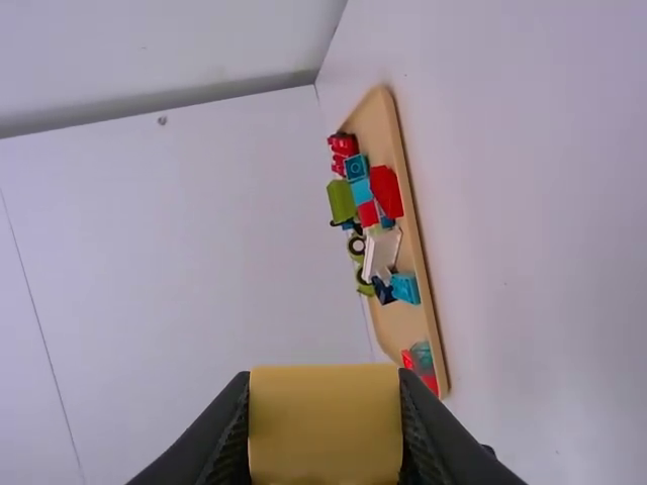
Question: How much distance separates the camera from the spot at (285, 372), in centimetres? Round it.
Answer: 9

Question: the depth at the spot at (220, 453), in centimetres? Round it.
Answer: 6

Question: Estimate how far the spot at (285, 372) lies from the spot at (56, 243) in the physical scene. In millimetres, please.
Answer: 816

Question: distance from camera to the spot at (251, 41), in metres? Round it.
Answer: 0.61

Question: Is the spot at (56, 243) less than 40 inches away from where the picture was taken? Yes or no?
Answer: Yes.

